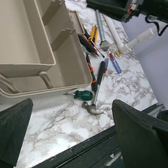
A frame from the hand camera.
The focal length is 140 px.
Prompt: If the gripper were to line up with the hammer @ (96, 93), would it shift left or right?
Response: Confirmed: right.

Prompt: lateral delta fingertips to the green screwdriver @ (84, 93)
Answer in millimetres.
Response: Approximately 25 mm right.

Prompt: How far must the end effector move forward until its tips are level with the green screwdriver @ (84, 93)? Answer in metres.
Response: 0.172 m.

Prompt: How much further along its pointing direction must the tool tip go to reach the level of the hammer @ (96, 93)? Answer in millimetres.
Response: About 206 mm.

